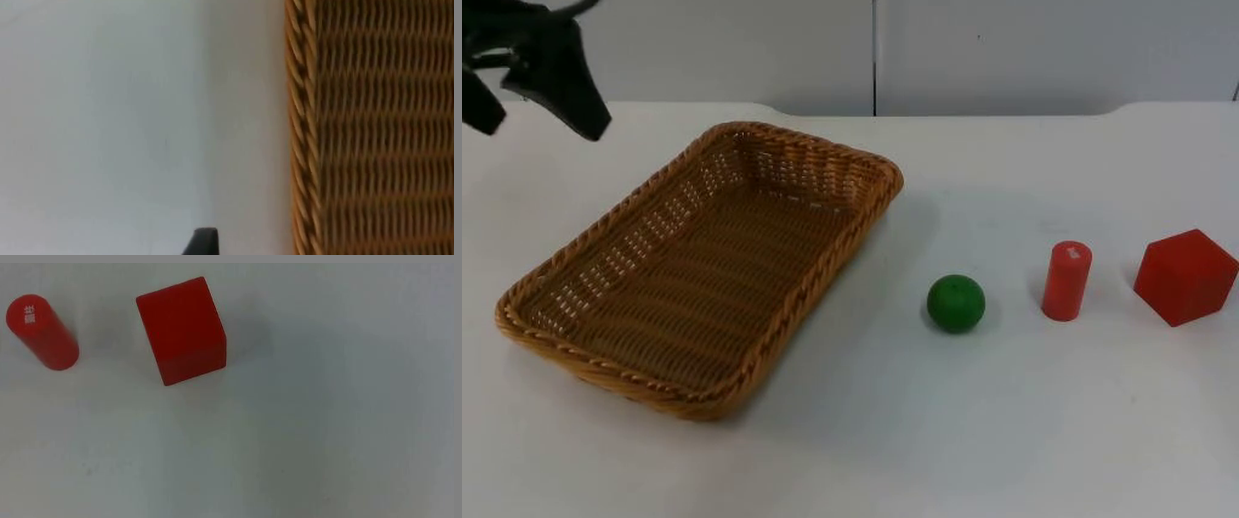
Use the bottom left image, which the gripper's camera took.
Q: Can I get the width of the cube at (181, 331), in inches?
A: 1.9
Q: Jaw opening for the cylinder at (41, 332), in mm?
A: 28
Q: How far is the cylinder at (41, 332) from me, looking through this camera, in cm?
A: 33.2
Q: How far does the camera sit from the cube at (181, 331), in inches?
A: 13.2
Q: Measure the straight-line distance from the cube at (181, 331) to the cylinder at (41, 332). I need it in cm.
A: 8.8
